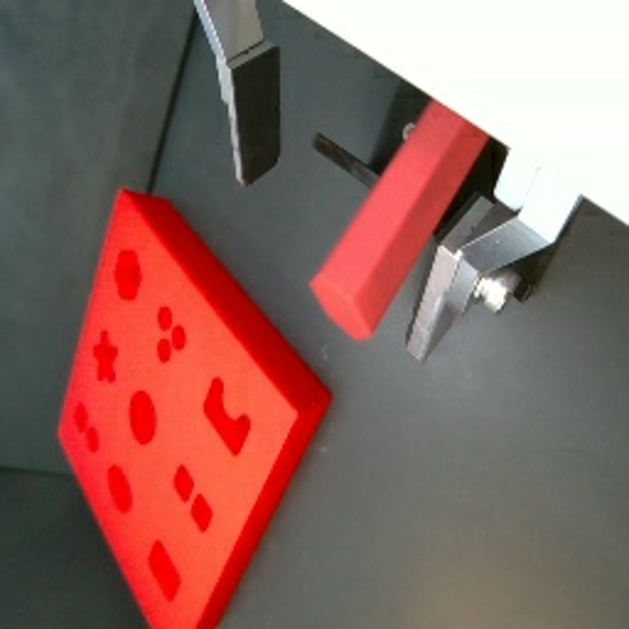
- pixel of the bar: (x=394, y=222)
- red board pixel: (x=173, y=406)
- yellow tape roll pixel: not in frame
